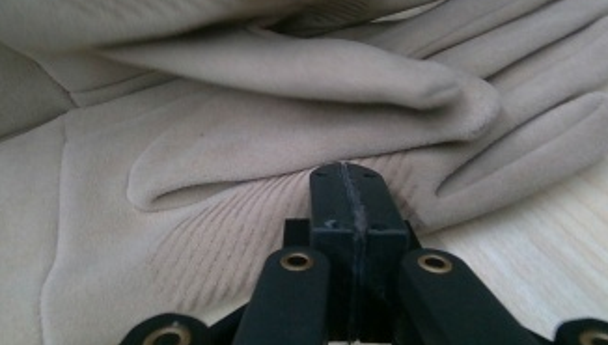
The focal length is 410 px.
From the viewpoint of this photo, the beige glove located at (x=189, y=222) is 106 mm away.
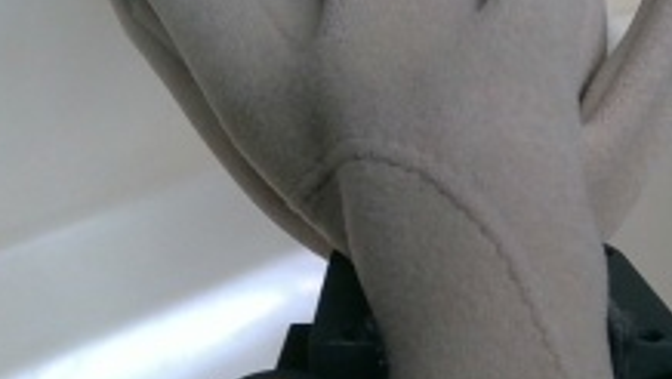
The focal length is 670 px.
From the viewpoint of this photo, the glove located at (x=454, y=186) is 85 mm away.
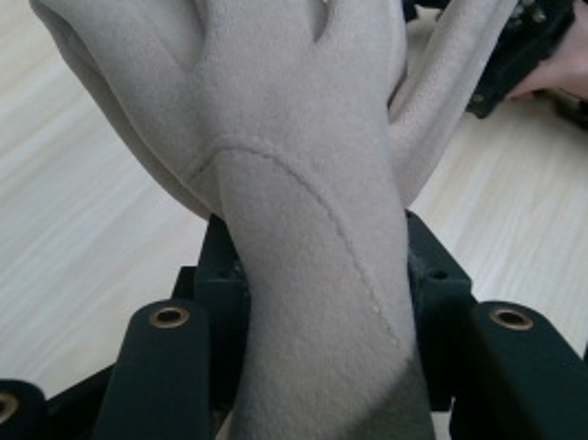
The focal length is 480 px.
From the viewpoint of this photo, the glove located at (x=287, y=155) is 86 mm away.
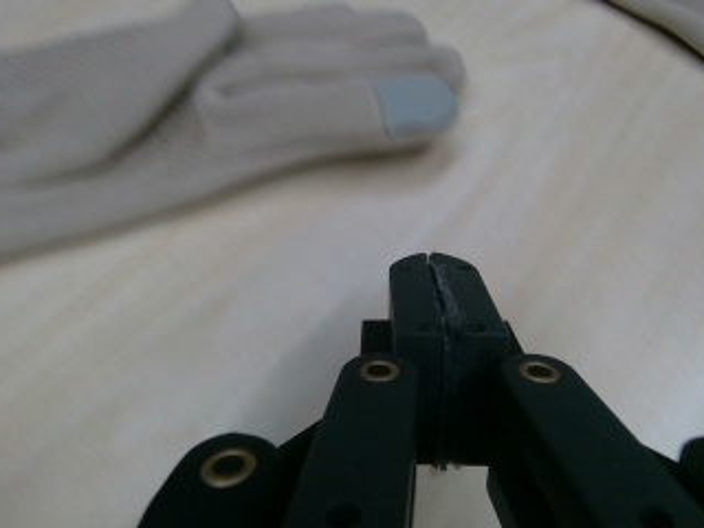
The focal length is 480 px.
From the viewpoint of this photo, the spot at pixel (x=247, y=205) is 157 mm away.
